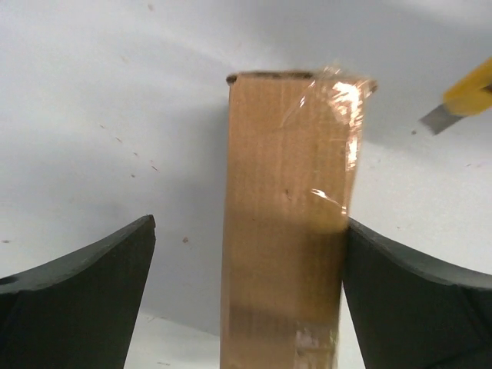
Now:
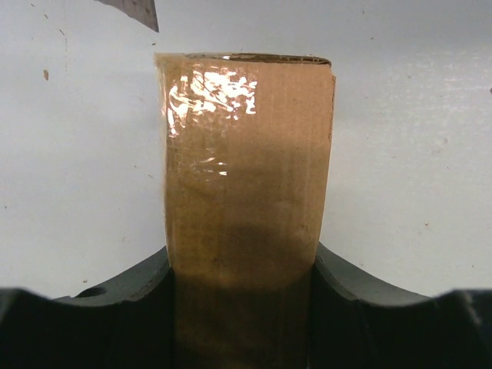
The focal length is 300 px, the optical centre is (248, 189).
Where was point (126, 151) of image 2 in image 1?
[89, 108]
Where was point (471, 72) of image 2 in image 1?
[403, 116]
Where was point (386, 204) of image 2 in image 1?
hidden
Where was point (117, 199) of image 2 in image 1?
[65, 157]
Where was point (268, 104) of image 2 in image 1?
[312, 105]
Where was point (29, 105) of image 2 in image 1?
out of view
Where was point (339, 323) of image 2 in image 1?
on the gripper
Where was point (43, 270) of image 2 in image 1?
out of view
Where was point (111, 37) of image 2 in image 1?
out of view
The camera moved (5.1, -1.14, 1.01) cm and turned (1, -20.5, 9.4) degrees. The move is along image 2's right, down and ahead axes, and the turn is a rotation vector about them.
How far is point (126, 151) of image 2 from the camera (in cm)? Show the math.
In image 1: (89, 108)
Lens distortion: small
With the camera's turn undone = (89, 108) rotated by (-1, 20.5, -9.4) degrees = (200, 138)
Shift in x = 200 - 126 = 74 px
Pixels from centre = 200 - 248 = -48 px
Depth = (focal length * move right - pixels from centre * move ahead) / shift = (300 * 5.1 - (-48) * 1.01) / 74 = (1530 - (-48.48)) / 74 = 1578.48 / 74 = 21.3 cm
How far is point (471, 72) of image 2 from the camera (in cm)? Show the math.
In image 1: (403, 116)
Lens distortion: small
With the camera's turn undone = (403, 116) rotated by (-1, 20.5, -9.4) degrees = (556, 58)
Shift in x = 556 - 471 = 85 px
Pixels from centre = 556 - 248 = 308 px
Depth = (focal length * move right - pixels from centre * move ahead) / shift = (300 * 5.1 - 308 * 1.01) / 85 = (1530 - 311.08) / 85 = 1218.92 / 85 = 14.3 cm
